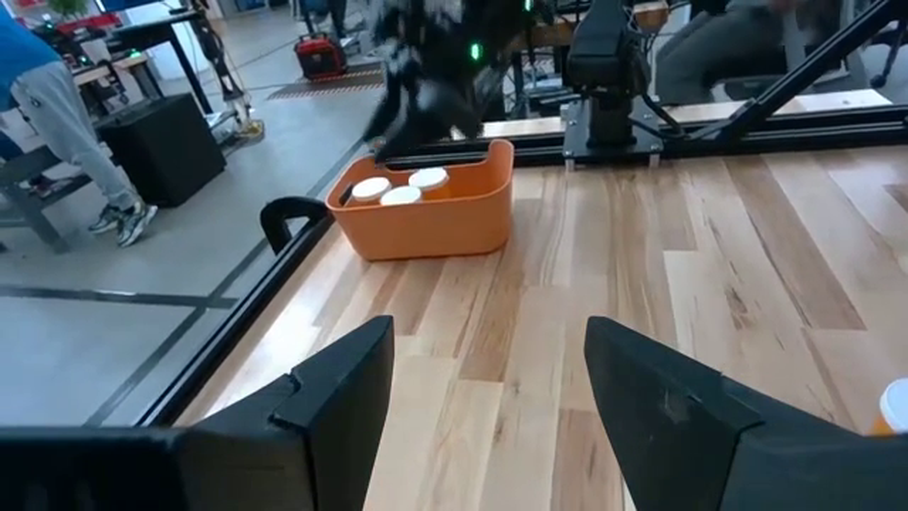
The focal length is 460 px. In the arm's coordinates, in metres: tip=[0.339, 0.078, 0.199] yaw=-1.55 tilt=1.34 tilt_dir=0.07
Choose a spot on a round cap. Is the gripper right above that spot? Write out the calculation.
Round cap: at (430, 178)
Spot straight below the gripper: below the picture
Gap right in the picture ~ -0.067 m
Gap up in the picture ~ 0.415 m
Picture right, in the arm's axes = (cos(yaw), sin(yaw)) = (cos(-1.55), sin(-1.55)) = (0.021, -1.000)
Picture up, in the arm's axes = (-sin(yaw), cos(yaw)) = (1.000, 0.021)
Move = gap right * picture right + gap up * picture up = -0.067 * (0.021, -1.000) + 0.415 * (1.000, 0.021) = (0.414, 0.076) m
Goal = tip + move = (0.339, 0.078) + (0.414, 0.076) = (0.753, 0.154) m
Length of the move = sqrt(0.414**2 + 0.076**2) = 0.421 m
Lined up (within 0.02 m)? 0.421 >= 0.02, so no
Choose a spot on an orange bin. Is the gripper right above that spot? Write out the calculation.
Orange bin: at (456, 226)
Spot straight below the gripper: below the picture
Gap right in the picture ~ -0.041 m
Gap up in the picture ~ 0.330 m
Picture right, in the arm's axes = (cos(yaw), sin(yaw)) = (cos(-1.55), sin(-1.55)) = (0.021, -1.000)
Picture up, in the arm's axes = (-sin(yaw), cos(yaw)) = (1.000, 0.021)
Move = gap right * picture right + gap up * picture up = -0.041 * (0.021, -1.000) + 0.330 * (1.000, 0.021) = (0.329, 0.048) m
Goal = tip + move = (0.339, 0.078) + (0.329, 0.048) = (0.668, 0.126) m
Length of the move = sqrt(0.329**2 + 0.048**2) = 0.332 m
Lined up (within 0.02 m)? 0.332 >= 0.02, so no
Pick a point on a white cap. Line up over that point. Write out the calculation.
White cap: at (371, 189)
Spot straight below the gripper: below the picture
Gap right in the picture ~ -0.135 m
Gap up in the picture ~ 0.399 m
Picture right, in the arm's axes = (cos(yaw), sin(yaw)) = (cos(-1.55), sin(-1.55)) = (0.021, -1.000)
Picture up, in the arm's axes = (-sin(yaw), cos(yaw)) = (1.000, 0.021)
Move = gap right * picture right + gap up * picture up = -0.135 * (0.021, -1.000) + 0.399 * (1.000, 0.021) = (0.396, 0.143) m
Goal = tip + move = (0.339, 0.078) + (0.396, 0.143) = (0.735, 0.221) m
Length of the move = sqrt(0.396**2 + 0.143**2) = 0.421 m
Already lined up (within 0.02 m)? 0.421 >= 0.02, so no
